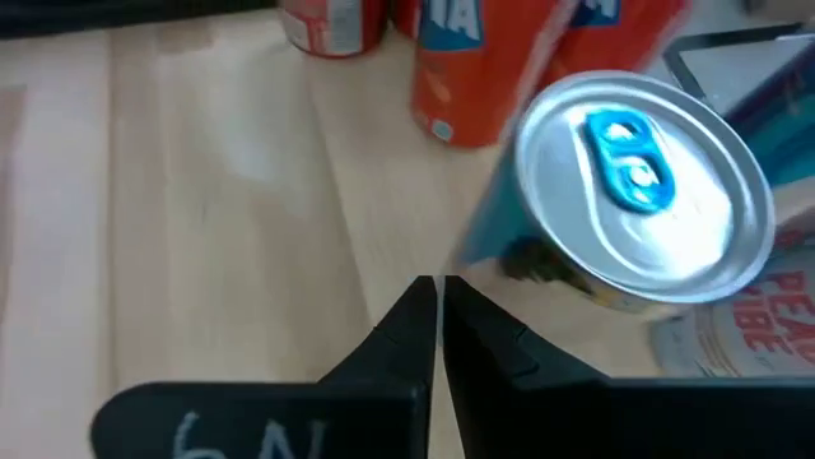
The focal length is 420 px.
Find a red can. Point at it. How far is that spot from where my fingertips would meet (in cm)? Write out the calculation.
Where the fingertips would meet: at (444, 296), depth ≈ 10.9 cm
Red can: at (335, 27), depth ≈ 22.7 cm
Forward = object depth − fingertip depth = 22.7 − 10.9 = 11.8 cm
Right of the fingertips ≈ -4.8 cm
Down from the fingertips ≈ -12.8 cm
Total distance = √(forward² + right² + down²) = √(11.8² + (-4.8)² + (-12.8)²) = 18.1 cm
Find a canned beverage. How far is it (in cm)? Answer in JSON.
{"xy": [624, 212], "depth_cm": 9.3}
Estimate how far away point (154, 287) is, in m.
0.240
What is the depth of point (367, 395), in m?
0.035
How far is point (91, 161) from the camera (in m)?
0.268
